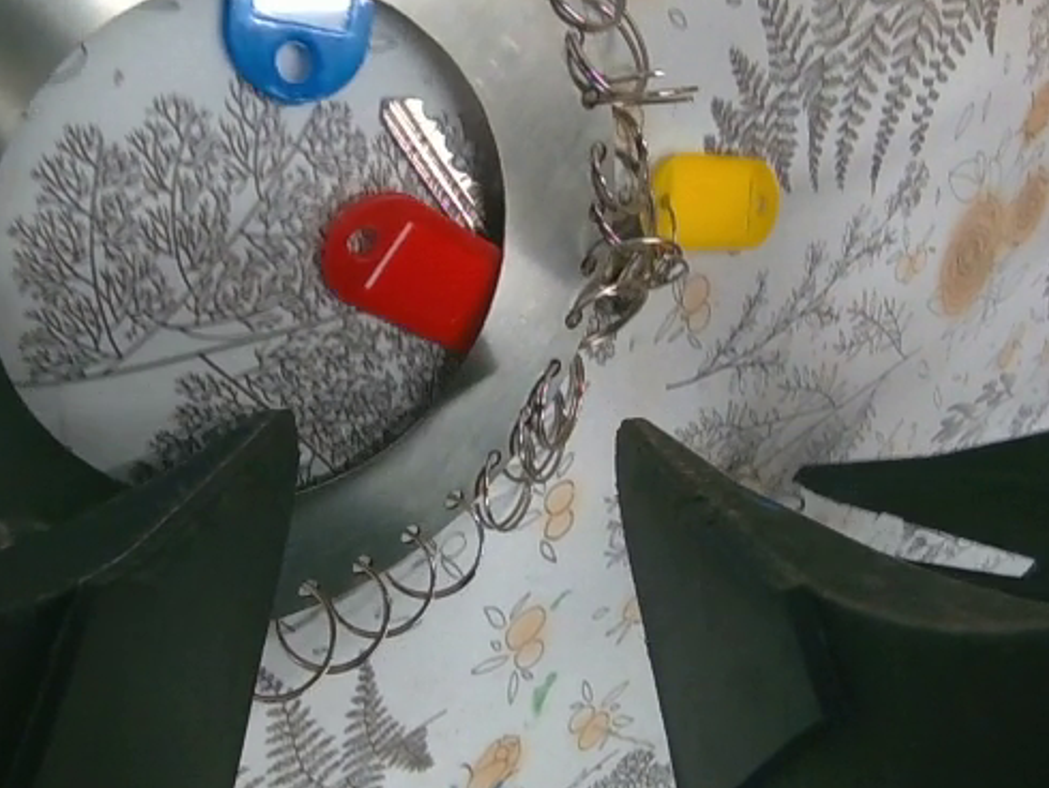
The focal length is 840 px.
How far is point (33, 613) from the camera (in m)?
0.063
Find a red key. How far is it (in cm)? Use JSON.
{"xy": [401, 260], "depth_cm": 15.0}
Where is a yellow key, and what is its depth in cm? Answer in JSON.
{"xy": [716, 200], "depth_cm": 19.2}
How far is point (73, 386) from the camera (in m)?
0.127
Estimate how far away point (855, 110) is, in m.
0.227
